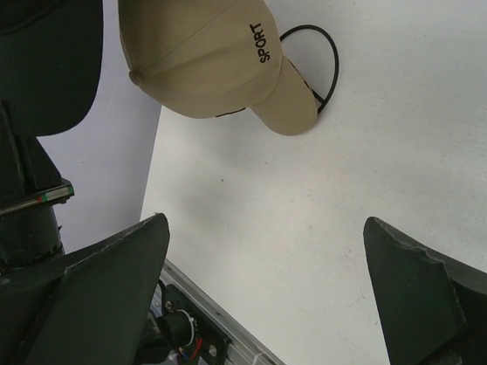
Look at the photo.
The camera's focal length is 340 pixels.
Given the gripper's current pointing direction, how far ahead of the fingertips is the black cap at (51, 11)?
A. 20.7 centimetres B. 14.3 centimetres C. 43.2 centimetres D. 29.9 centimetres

B.

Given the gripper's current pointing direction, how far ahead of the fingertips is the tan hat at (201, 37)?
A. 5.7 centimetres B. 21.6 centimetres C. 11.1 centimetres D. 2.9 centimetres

B.

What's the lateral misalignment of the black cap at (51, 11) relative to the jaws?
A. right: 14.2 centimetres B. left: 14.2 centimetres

B.

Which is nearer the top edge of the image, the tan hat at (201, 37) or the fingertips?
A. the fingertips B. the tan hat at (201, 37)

B.

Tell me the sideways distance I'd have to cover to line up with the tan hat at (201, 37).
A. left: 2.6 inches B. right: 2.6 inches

A.

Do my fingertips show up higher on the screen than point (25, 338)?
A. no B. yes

B.

